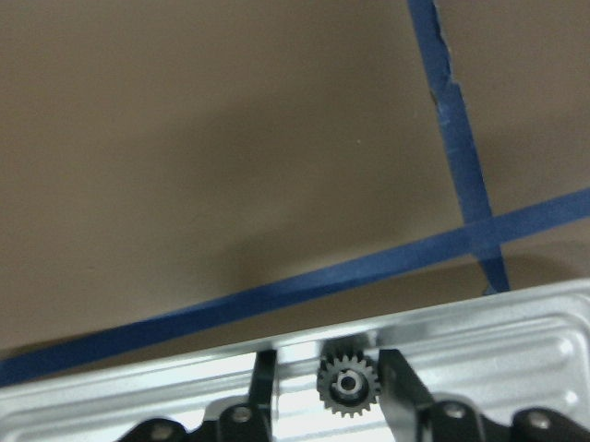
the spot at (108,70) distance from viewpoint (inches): 5.8
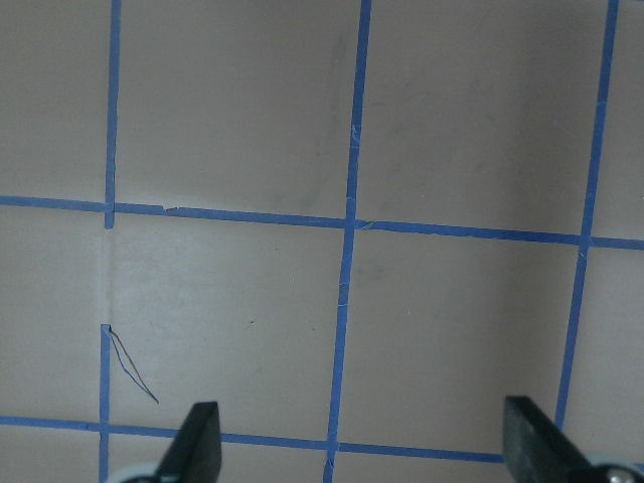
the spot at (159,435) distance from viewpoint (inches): 19.9
